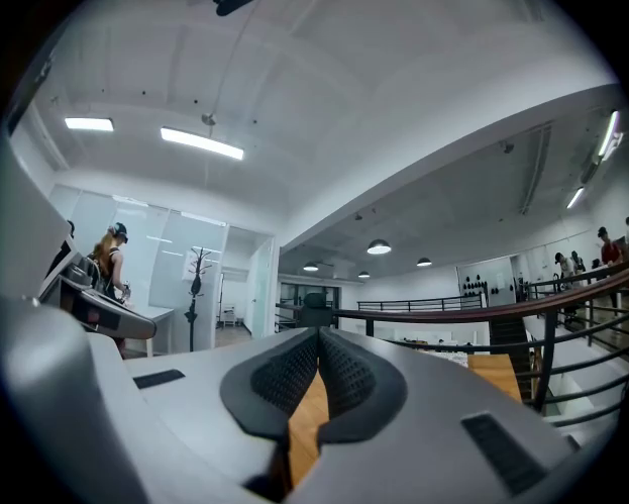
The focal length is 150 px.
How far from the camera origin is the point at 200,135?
1.572 metres

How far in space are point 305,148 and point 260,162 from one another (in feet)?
3.476

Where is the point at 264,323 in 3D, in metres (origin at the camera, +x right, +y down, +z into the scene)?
(-1.051, 1.485, 2.946)

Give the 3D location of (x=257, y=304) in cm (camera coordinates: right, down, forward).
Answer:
(-135.7, 125.7, 347.0)

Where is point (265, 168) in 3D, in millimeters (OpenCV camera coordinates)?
(-1163, -1958, 3256)

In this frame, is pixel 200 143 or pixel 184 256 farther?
pixel 184 256

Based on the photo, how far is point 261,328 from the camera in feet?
9.832

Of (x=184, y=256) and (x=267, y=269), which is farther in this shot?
(x=267, y=269)

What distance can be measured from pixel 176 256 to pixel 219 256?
82.6 centimetres

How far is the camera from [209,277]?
2.521 m

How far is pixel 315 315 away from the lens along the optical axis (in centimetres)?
158.6

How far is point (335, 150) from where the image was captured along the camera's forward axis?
2346 mm

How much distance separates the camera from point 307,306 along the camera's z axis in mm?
1761

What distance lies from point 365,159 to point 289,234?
2068 millimetres

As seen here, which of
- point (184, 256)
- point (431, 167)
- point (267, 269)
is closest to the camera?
point (431, 167)

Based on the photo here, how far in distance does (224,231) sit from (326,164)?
2.365 metres

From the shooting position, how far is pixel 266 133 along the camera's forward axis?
2479mm

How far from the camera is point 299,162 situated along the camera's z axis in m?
3.094

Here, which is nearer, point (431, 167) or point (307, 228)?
point (431, 167)

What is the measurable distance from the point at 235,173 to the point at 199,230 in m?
1.590

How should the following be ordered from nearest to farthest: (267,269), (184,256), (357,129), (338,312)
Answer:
1. (338,312)
2. (357,129)
3. (184,256)
4. (267,269)

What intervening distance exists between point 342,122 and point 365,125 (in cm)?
64.2

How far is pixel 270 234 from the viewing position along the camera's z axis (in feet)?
11.081
